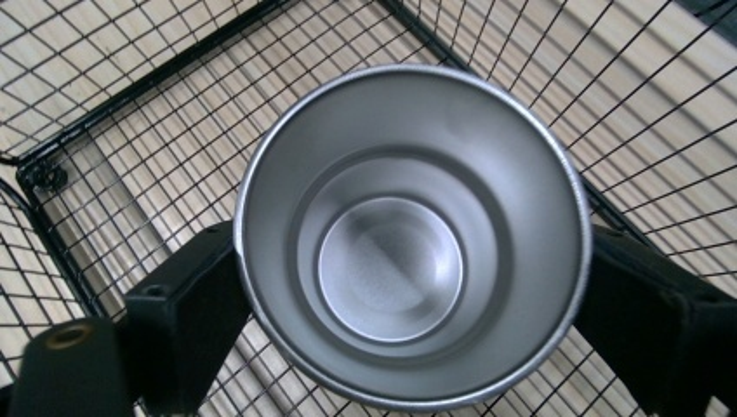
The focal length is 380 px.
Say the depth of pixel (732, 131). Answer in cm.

Around 18.9 centimeters.

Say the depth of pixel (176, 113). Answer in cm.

Around 19.2 centimeters.

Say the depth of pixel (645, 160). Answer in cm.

Around 18.5 centimeters.

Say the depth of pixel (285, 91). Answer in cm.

Around 19.7 centimeters.

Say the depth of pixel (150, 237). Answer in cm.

Around 17.5 centimeters.

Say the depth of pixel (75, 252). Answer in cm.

Around 17.3 centimeters.

